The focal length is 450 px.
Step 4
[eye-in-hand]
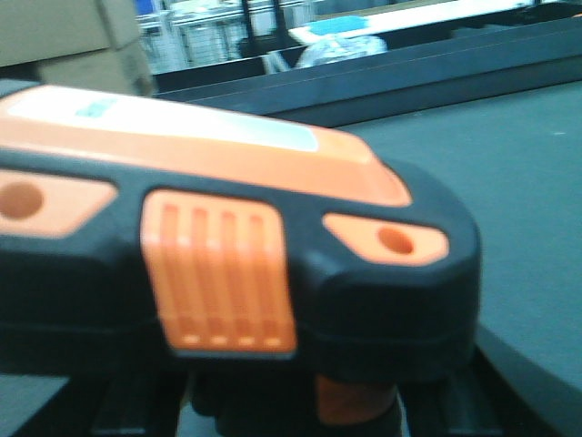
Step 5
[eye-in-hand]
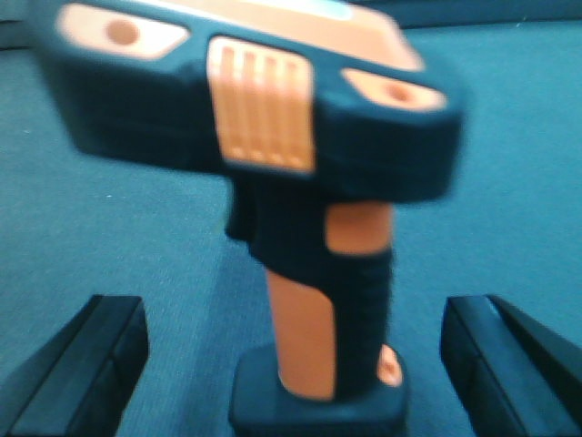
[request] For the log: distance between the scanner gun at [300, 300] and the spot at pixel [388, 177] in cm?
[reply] 4.4 centimetres.
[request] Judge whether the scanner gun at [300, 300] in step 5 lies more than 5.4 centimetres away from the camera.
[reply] Yes.
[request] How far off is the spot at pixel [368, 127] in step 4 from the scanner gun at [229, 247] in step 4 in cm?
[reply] 69.6 centimetres.
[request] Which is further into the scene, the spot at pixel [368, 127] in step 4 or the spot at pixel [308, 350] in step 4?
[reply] The spot at pixel [368, 127] in step 4.
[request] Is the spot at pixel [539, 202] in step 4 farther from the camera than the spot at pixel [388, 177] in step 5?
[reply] Yes.
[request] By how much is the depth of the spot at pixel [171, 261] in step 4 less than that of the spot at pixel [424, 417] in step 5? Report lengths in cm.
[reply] 12.5 centimetres.
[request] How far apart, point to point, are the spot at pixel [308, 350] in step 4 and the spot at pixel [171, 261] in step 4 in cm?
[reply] 2.4 centimetres.
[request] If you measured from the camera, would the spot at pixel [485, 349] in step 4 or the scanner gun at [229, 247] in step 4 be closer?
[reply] The scanner gun at [229, 247] in step 4.
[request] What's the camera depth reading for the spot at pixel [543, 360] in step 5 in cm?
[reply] 7.6 centimetres.
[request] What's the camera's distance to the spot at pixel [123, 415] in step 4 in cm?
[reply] 7.9 centimetres.
